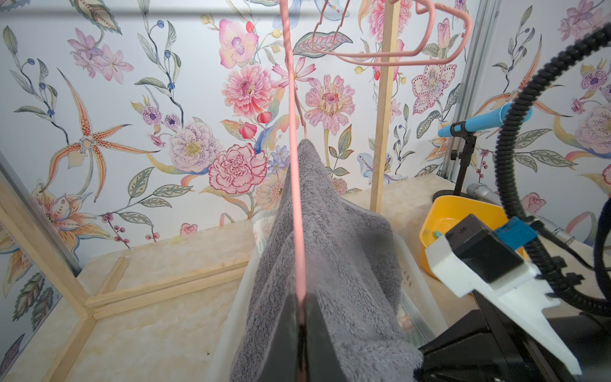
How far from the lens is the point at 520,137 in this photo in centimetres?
60.9

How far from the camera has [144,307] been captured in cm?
41.4

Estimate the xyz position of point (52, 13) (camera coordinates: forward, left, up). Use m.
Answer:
(0.371, 0.435, 0.282)

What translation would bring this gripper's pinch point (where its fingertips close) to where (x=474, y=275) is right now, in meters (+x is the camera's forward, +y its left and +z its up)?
(0.046, -0.113, -0.005)

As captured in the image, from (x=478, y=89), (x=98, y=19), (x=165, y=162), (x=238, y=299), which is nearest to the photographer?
(x=238, y=299)

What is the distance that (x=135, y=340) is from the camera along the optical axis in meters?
0.363

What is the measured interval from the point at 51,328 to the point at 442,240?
0.643m

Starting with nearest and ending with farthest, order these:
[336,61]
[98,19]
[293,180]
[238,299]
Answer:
[293,180], [238,299], [98,19], [336,61]

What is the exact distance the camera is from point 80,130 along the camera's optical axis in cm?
44.4

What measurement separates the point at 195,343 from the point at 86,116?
18.49 inches

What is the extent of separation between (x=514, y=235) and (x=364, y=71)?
1.825 ft

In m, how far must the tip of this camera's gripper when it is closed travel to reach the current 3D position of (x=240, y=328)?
0.231

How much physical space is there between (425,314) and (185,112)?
568mm

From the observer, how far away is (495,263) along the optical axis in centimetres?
13.6

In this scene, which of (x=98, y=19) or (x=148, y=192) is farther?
(x=148, y=192)

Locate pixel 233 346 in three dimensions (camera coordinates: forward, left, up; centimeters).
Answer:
(25.6, 8.3, -17.9)

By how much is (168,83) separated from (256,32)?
21.7cm

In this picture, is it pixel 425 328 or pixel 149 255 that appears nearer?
pixel 425 328

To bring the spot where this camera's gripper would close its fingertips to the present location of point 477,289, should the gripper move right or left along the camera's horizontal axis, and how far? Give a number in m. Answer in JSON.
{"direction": "right", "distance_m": 0.115}

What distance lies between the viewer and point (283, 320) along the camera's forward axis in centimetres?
7.7

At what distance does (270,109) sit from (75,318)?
56.1 cm

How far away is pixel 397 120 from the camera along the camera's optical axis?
26.86 inches

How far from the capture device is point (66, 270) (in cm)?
35.8

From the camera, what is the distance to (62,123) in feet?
1.413

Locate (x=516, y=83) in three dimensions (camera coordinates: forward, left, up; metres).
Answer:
(0.596, -0.599, 0.268)

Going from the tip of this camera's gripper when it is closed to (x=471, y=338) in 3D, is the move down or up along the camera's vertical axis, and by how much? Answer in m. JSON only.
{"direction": "down", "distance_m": 0.059}
